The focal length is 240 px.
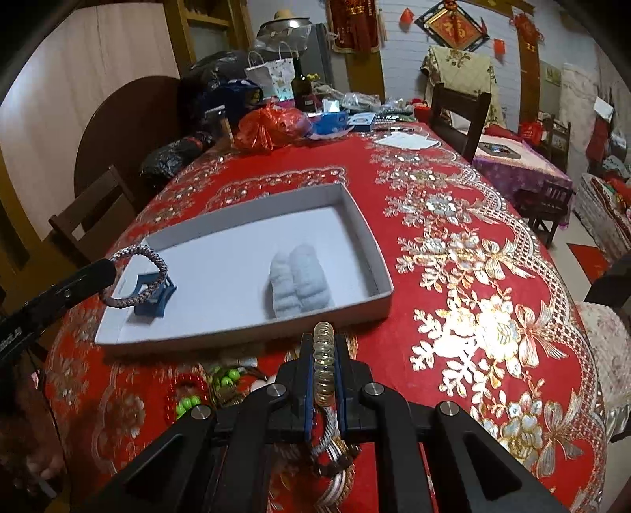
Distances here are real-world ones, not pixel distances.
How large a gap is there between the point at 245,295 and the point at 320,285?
9.6cm

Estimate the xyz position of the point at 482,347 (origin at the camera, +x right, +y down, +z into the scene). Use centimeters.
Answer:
(14.1, 5.7, 16.7)

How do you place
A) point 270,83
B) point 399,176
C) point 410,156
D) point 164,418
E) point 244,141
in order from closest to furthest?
point 164,418
point 399,176
point 410,156
point 244,141
point 270,83

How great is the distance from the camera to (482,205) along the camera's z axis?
303mm

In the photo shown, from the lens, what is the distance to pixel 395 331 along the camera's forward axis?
19.6 centimetres

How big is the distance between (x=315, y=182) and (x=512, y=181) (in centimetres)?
167.5

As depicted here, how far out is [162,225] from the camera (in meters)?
0.429

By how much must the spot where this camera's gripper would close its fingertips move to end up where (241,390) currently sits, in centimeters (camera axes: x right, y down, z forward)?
(-6.3, 5.4, 4.9)

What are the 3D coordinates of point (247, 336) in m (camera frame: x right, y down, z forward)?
(-0.059, 0.048, 0.196)

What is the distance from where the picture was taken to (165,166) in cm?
73.6

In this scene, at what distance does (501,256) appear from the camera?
0.229m

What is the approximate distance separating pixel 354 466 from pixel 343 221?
10.70 inches

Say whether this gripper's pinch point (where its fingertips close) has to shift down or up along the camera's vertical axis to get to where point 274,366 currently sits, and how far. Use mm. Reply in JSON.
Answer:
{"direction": "down", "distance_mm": 35}

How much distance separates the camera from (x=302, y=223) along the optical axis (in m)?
0.322

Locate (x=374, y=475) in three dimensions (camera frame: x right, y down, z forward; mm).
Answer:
(38, 131, 121)

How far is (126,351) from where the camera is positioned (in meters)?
0.204

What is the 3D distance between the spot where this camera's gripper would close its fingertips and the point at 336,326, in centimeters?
7.4

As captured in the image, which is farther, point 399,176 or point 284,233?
point 399,176

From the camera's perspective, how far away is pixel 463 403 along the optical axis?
14.1 cm

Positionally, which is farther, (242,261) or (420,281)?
(242,261)

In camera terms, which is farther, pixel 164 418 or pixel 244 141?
pixel 244 141

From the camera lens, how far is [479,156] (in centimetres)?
121.2

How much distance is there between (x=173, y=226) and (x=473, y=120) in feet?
2.420

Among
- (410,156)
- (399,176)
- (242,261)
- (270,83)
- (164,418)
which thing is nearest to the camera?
(164,418)

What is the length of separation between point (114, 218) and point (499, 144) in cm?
256.2

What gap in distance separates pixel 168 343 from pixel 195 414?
0.166 m

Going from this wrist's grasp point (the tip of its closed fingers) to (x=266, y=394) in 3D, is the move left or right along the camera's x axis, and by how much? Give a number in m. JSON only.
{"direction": "left", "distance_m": 0.019}
